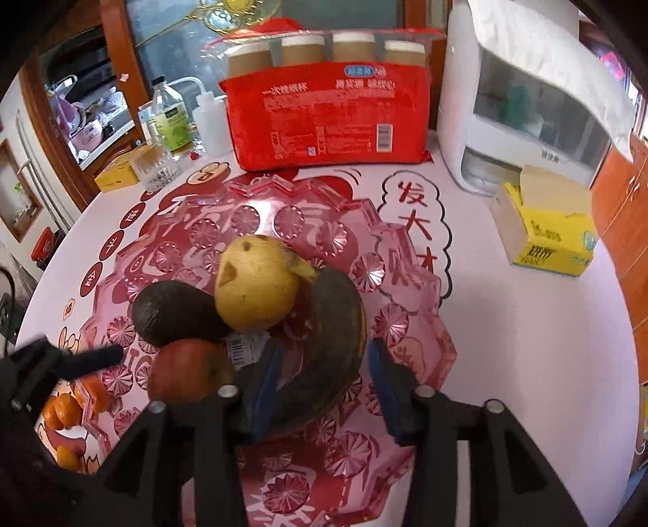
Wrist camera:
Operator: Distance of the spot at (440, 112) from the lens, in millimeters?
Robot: Roughly 291 mm from the viewpoint.
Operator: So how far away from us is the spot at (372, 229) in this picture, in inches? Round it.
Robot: Roughly 7 in from the viewpoint.
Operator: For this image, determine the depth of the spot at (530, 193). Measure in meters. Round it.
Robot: Approximately 0.19 m.
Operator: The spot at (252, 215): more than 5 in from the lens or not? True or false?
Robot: True.
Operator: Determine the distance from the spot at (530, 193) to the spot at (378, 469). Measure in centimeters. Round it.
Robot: Close to 29 cm.
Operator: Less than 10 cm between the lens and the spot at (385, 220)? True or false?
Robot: False.
